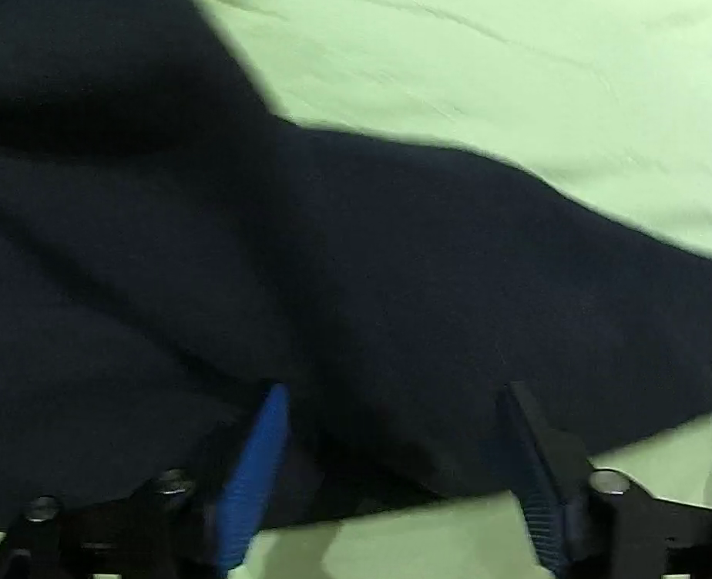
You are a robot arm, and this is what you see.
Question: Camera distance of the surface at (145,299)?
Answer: 14.4 centimeters.

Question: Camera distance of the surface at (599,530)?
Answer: 6.2 centimeters.

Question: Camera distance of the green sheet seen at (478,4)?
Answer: 26.0 centimeters.

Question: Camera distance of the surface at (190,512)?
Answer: 6.8 centimeters.

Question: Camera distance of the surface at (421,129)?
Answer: 23.2 centimeters.

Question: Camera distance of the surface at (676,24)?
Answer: 32.4 centimeters.

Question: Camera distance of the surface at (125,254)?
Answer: 14.2 centimeters.

